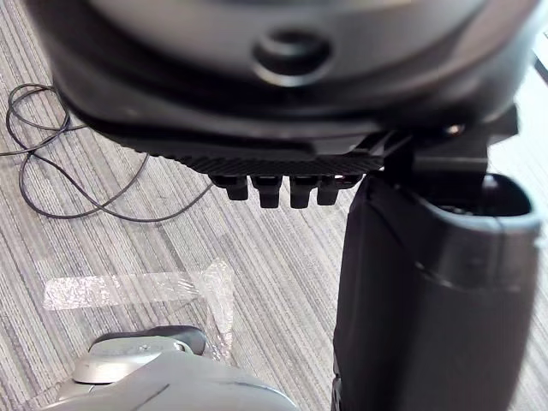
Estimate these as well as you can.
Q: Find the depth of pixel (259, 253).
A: around 65.8 centimetres
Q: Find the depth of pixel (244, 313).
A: around 61.8 centimetres
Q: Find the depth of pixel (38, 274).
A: around 53.9 centimetres
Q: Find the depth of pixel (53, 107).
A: around 60.4 centimetres
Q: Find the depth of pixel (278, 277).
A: around 66.2 centimetres
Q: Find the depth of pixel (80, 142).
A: around 60.6 centimetres
